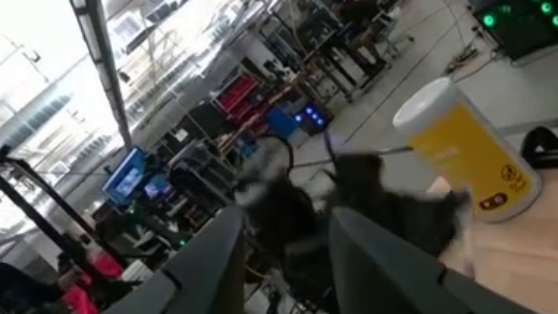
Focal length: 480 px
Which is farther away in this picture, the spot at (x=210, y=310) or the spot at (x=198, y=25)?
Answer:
The spot at (x=198, y=25) is the more distant one.
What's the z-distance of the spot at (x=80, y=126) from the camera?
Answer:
Around 483 cm.
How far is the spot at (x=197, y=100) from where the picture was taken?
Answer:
The depth is 516 cm.
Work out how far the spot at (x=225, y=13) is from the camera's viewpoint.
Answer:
Estimated at 514 cm.
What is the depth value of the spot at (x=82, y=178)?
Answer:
The depth is 484 cm.
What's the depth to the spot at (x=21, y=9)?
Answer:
It's 355 cm away.
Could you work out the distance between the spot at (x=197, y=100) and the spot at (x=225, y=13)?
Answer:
Approximately 99 cm.
